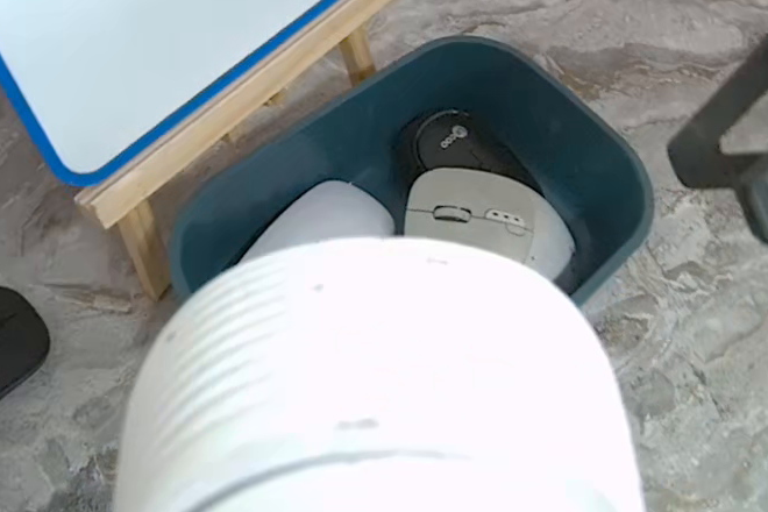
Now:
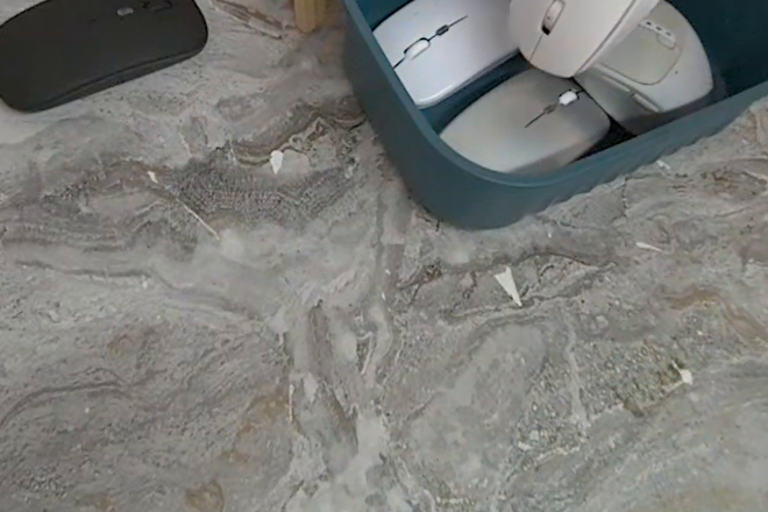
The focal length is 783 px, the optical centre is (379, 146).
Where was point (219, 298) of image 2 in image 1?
out of view
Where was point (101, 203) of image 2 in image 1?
out of view
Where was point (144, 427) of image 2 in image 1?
out of view
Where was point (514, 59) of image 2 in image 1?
hidden
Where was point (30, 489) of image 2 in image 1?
out of view
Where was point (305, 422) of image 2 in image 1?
out of view
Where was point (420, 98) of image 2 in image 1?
hidden
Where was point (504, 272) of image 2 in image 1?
out of view
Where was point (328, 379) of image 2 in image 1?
out of view
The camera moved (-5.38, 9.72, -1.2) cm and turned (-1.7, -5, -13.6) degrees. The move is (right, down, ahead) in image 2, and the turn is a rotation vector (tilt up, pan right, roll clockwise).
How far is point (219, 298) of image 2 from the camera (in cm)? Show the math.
Same point in image 1: out of view, so can't triangulate
Depth by eye ≈ 35.5 cm
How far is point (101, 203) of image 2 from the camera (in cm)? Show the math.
Same point in image 1: out of view, so can't triangulate
Depth by eye ≈ 37.0 cm
